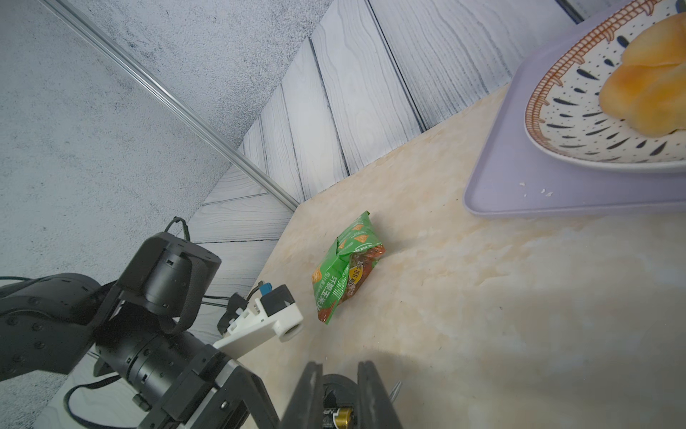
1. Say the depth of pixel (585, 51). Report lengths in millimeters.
223 mm
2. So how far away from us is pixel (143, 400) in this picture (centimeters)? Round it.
20 cm
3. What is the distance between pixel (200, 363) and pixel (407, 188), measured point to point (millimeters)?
320 mm
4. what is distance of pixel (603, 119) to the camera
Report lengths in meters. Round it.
0.19 m
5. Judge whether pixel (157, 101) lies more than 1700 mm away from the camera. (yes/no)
no
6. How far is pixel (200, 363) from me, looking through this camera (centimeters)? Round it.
18 cm
